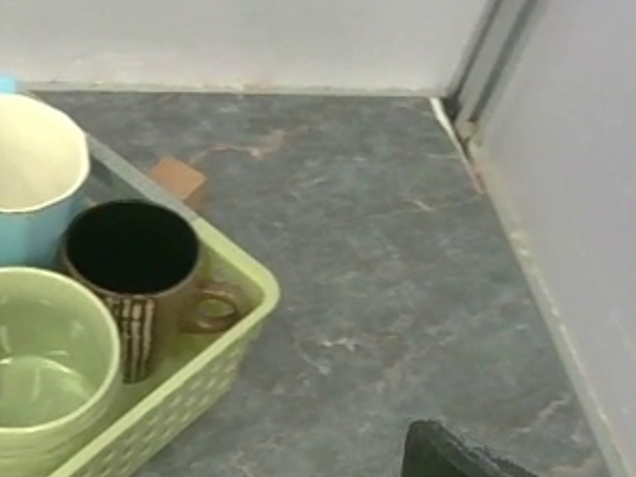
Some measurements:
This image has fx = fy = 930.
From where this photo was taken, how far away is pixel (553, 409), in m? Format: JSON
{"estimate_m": 0.553}
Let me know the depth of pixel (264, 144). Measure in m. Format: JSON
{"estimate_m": 0.654}
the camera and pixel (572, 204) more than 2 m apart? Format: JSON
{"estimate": false}
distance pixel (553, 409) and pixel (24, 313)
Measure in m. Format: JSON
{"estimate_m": 0.307}
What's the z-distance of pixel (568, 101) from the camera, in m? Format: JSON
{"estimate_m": 0.662}
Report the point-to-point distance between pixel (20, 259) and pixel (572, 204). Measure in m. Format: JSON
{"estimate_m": 0.381}
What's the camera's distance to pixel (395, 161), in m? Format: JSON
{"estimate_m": 0.672}
